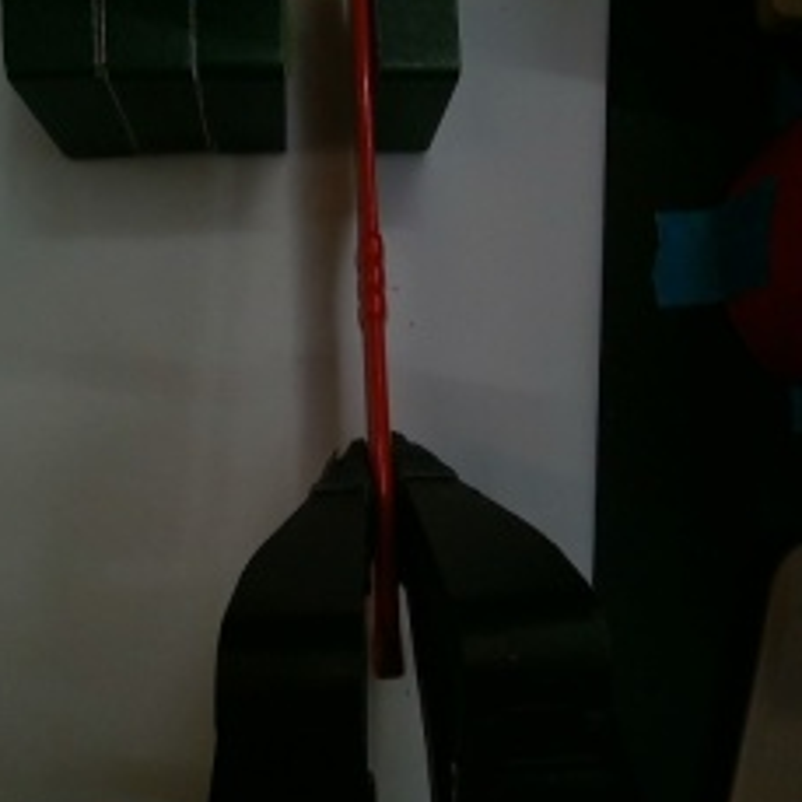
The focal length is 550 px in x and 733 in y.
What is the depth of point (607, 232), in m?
0.195
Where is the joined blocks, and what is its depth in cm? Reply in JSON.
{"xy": [145, 40], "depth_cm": 13.4}
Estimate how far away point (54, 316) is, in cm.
16.8
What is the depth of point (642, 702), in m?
0.187
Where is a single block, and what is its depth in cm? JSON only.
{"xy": [415, 40], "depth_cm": 14.8}
